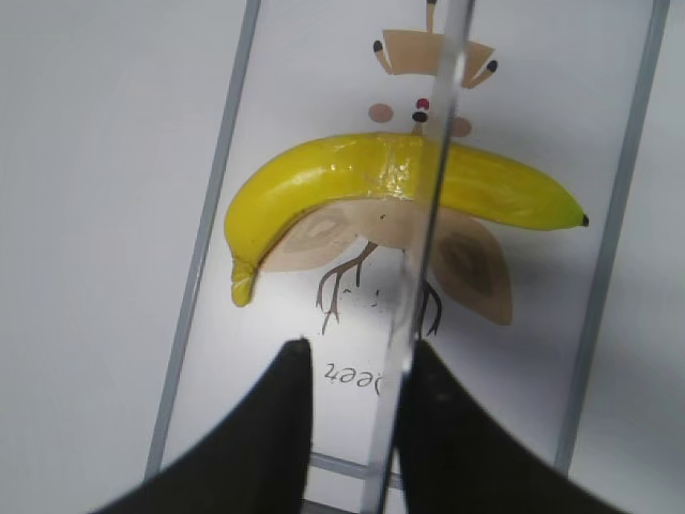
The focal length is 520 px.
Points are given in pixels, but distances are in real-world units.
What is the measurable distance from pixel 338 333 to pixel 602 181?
16.2cm

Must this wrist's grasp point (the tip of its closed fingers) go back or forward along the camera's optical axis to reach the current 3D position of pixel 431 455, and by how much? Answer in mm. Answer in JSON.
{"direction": "back", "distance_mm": 37}

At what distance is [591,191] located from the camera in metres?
0.277

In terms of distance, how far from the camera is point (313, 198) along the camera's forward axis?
264 millimetres

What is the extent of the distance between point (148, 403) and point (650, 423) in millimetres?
280

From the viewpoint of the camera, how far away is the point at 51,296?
0.322 m

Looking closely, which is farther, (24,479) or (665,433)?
(24,479)

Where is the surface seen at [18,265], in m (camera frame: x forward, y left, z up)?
(0.325, 0.200, -0.014)

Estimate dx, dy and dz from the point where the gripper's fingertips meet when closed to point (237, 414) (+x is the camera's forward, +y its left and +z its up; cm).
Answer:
(-3.4, 2.0, 0.4)

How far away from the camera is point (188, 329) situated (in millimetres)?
308

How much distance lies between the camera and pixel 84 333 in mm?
320

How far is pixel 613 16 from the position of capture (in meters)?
0.274

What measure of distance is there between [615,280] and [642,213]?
3.7 centimetres

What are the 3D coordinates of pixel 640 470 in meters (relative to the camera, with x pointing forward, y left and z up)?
(0.280, -0.156, -0.121)

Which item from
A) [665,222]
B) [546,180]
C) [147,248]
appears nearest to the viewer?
[546,180]

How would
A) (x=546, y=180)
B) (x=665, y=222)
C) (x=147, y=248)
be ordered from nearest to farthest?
(x=546, y=180) < (x=665, y=222) < (x=147, y=248)

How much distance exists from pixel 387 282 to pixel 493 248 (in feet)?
0.196

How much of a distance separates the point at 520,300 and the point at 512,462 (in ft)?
0.728

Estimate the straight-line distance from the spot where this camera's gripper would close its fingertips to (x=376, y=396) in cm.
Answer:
18.3

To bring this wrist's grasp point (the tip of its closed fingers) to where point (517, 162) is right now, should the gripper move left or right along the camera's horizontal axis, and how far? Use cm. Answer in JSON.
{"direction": "right", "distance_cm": 8.2}

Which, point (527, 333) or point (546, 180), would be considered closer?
point (546, 180)

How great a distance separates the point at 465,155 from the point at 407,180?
0.100 ft

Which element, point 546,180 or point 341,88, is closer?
point 546,180

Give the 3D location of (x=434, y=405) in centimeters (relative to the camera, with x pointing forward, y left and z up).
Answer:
(8.8, -1.5, -2.7)

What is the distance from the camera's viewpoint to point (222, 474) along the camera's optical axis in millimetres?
69

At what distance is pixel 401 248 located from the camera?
28.9cm

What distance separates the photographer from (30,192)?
0.322 metres
